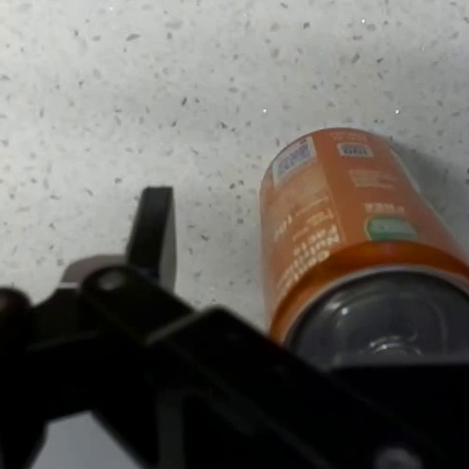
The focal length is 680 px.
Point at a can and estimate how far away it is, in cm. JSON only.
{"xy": [377, 292], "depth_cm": 14.9}
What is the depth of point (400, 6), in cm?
23.2
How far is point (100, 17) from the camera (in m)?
0.234
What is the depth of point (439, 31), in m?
0.234
